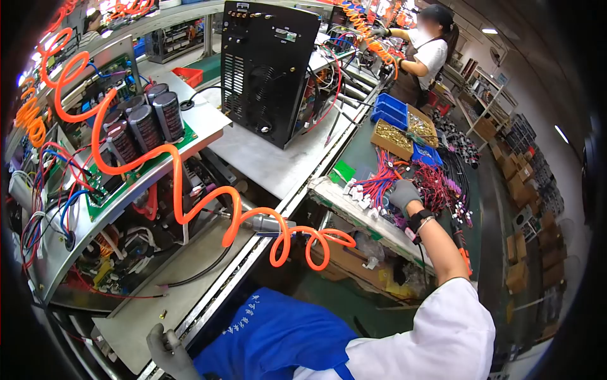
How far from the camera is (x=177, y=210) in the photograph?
0.550ft

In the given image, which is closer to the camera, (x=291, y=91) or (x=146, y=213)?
(x=146, y=213)

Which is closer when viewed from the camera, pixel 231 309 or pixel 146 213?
pixel 146 213

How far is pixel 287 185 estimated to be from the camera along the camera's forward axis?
53.5 cm

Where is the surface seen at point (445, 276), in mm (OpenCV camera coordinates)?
(283, 183, 268)

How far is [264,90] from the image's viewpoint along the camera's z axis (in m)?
0.462

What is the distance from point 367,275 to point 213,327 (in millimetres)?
692

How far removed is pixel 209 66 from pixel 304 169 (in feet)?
2.770

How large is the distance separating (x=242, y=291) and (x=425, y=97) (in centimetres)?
148.7

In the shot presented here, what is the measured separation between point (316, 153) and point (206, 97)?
0.499 m

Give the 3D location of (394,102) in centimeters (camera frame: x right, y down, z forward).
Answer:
(48.1, -40.8, 85.6)

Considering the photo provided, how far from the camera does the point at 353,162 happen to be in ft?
1.986

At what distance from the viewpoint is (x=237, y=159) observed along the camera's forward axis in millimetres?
553

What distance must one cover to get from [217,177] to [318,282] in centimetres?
89.4

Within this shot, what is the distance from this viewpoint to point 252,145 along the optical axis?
588 mm

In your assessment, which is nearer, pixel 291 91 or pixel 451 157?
pixel 291 91

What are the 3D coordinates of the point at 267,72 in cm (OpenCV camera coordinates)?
(-8.3, -27.4, 42.6)

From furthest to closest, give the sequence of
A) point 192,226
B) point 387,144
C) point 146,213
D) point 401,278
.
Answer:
point 401,278
point 387,144
point 192,226
point 146,213

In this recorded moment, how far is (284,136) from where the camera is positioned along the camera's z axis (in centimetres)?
56.4

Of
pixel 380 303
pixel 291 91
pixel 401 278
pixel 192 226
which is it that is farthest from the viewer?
pixel 380 303

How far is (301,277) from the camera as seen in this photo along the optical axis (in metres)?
1.011

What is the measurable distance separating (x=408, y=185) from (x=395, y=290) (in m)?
0.631

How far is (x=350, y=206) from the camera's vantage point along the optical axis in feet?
1.682
